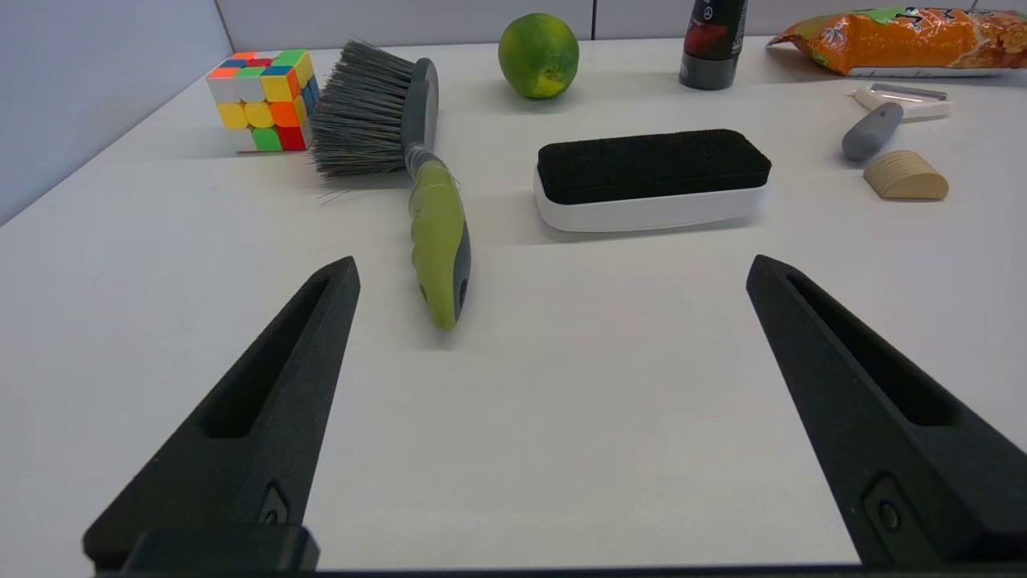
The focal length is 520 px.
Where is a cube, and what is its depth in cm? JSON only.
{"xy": [265, 91], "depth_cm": 35.6}
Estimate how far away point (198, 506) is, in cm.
6.3
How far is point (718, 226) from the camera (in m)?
0.297
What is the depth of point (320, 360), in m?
0.095
